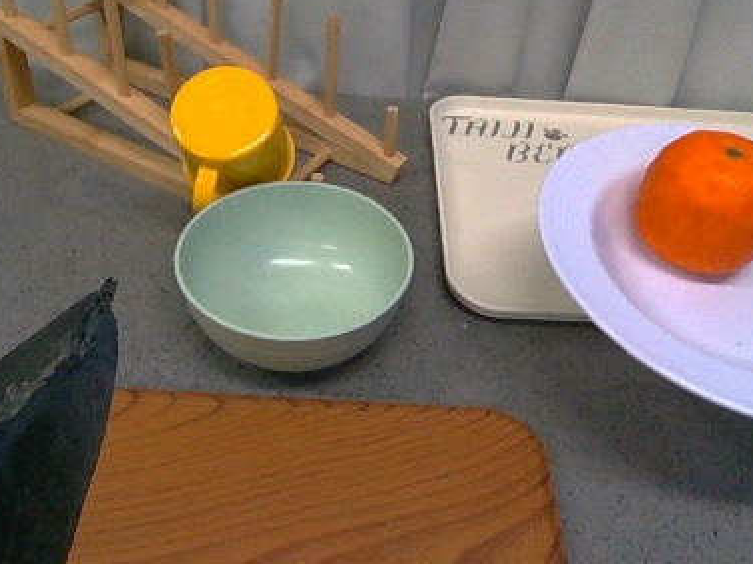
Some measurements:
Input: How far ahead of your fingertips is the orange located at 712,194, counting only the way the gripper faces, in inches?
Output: It's 12 inches.
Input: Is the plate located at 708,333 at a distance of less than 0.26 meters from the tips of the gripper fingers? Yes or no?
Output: No
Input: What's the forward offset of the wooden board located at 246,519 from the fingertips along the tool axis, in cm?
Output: Something like 16 centimeters.
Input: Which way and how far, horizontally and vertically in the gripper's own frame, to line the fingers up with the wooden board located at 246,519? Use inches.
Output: Shift 3 inches to the left and 10 inches down.
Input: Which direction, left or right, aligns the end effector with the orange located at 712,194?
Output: My answer: right.
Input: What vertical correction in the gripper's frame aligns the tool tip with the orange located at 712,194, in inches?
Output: The up/down offset of the orange located at 712,194 from the tool axis, in the end effector's frame, is 6 inches down.
